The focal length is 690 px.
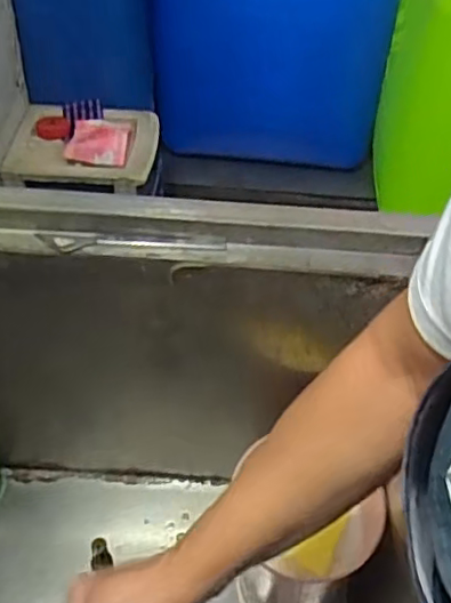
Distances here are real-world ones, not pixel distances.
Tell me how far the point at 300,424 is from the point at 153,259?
23.2 centimetres

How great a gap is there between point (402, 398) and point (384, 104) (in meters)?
0.625

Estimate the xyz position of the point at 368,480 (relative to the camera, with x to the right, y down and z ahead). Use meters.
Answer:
(0.091, 0.111, 0.447)

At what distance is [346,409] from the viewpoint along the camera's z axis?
43.5 centimetres

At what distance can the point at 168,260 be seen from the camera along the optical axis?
0.619 m

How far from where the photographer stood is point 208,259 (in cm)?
61.7

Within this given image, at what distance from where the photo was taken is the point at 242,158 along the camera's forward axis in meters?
1.079

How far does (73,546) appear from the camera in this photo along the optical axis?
851 millimetres

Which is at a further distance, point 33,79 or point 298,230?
point 33,79

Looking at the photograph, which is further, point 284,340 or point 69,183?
point 69,183

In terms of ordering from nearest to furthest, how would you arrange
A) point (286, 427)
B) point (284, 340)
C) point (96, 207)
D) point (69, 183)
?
point (286, 427) < point (96, 207) < point (284, 340) < point (69, 183)

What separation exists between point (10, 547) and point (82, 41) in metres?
0.607

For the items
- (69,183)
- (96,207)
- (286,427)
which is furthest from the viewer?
(69,183)

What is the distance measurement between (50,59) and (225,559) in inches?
25.77

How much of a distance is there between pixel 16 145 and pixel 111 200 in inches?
11.51

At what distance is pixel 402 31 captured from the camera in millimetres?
848

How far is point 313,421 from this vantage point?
447 millimetres

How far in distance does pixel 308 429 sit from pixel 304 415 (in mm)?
11

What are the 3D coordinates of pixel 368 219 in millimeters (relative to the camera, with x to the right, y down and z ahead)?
(130, -75, 611)

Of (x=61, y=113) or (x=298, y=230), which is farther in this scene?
(x=61, y=113)

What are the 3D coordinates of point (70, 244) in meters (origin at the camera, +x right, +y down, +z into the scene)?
(-0.135, -0.052, 0.617)

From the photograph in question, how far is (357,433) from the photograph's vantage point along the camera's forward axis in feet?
1.410

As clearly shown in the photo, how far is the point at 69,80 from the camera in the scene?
895mm
